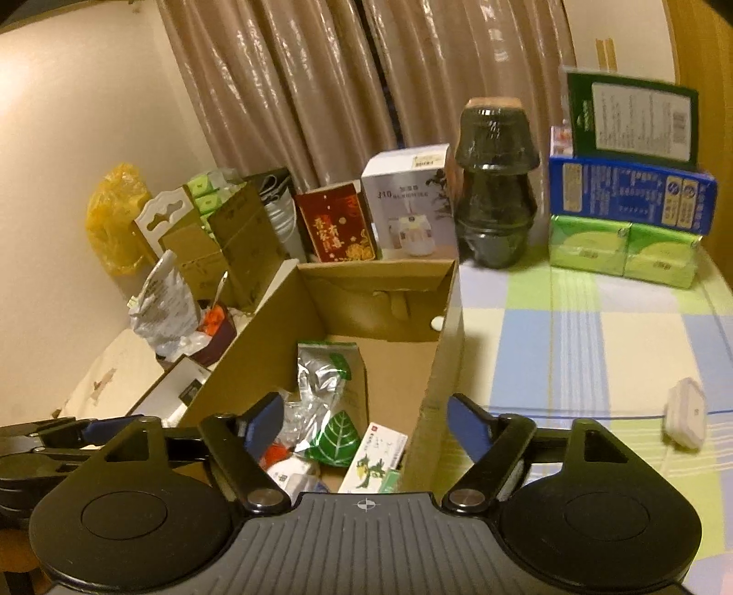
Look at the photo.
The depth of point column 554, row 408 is 330 mm.
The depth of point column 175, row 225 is 1157 mm.
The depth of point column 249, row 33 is 1100 mm.
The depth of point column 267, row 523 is 50 mm.
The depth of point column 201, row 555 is 39 mm.
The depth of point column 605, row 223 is 402 mm.
